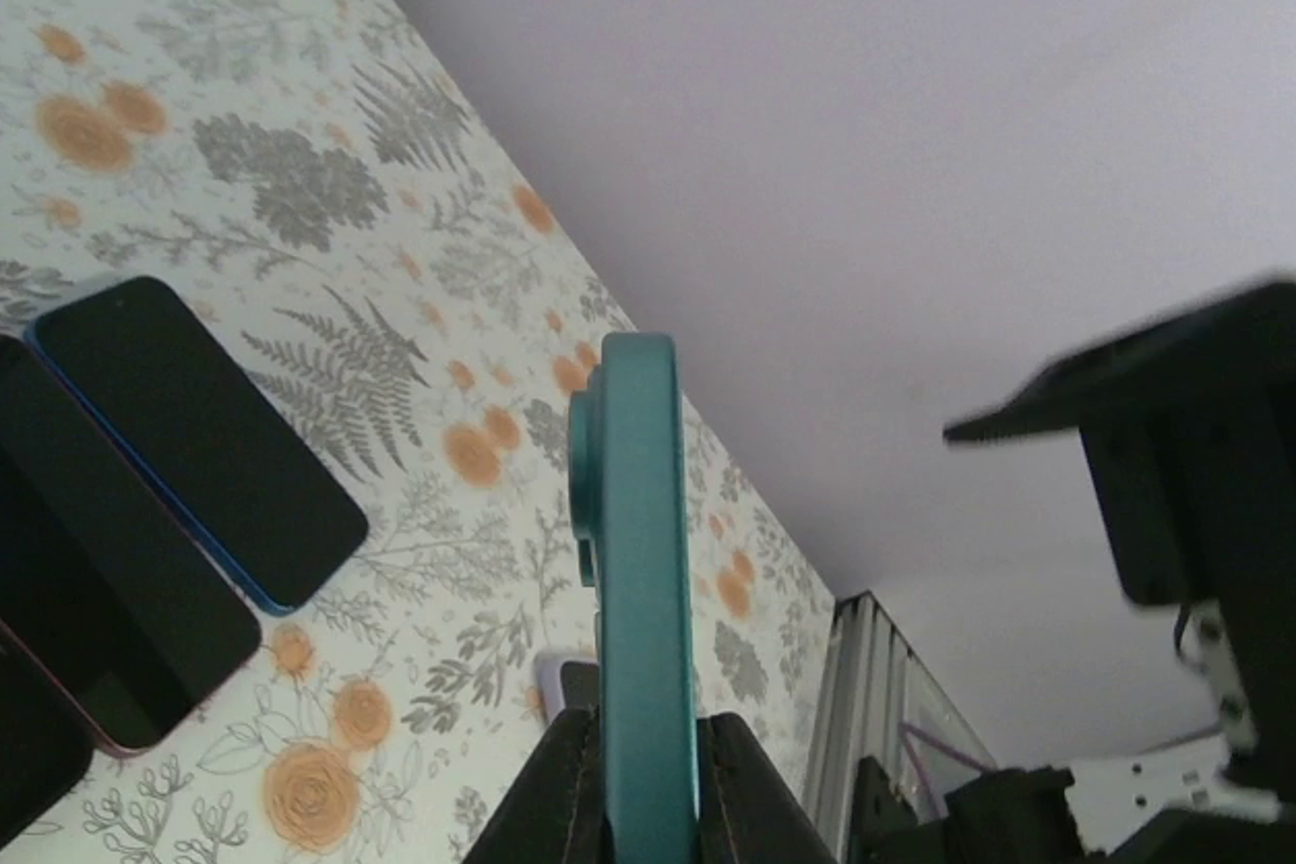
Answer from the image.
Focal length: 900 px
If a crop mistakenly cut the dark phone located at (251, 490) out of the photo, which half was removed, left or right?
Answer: Left
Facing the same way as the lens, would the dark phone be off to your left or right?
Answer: Left
